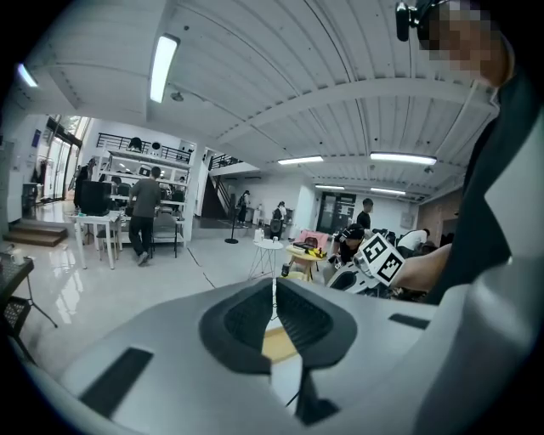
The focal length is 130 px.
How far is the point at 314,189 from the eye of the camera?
505.0cm

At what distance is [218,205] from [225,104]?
4.074m

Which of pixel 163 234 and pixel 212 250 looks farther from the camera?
pixel 212 250

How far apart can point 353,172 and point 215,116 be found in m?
4.209

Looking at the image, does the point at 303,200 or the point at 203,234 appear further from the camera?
the point at 303,200

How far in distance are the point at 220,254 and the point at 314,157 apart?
9.648 feet

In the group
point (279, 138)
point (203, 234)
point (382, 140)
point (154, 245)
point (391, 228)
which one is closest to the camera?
point (382, 140)

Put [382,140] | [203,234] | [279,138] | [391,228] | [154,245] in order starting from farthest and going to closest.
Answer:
[391,228]
[203,234]
[279,138]
[154,245]
[382,140]

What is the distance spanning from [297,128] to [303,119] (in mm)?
328

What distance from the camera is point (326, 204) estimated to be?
16.304 feet

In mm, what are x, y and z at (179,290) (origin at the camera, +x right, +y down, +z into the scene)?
(-1206, 987, 1328)

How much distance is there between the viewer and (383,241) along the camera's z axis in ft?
0.699

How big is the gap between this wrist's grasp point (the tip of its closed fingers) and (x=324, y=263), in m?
3.450

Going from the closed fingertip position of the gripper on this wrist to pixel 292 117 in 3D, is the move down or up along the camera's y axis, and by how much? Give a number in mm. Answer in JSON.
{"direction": "up", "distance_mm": 1786}

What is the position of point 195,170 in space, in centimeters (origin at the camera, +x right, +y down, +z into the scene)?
(-189.2, -112.4, 279.7)

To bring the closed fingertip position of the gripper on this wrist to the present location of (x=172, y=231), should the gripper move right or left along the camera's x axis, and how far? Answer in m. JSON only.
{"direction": "left", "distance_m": 2.037}

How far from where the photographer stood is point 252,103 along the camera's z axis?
5.511 feet

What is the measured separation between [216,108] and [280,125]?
126.6 cm

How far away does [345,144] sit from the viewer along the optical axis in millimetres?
2351

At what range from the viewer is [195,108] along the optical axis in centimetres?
178.8

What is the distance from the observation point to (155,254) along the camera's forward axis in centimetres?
189.6

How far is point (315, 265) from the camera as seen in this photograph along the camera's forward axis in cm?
279.8

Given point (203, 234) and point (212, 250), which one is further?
point (203, 234)

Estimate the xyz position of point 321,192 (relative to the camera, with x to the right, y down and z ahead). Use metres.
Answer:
(2.070, -0.977, 5.104)

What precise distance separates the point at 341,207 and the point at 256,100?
4608 millimetres

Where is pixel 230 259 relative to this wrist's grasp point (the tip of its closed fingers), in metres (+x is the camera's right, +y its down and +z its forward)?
(-0.874, 0.869, 2.448)

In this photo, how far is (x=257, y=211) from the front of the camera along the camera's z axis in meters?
5.095
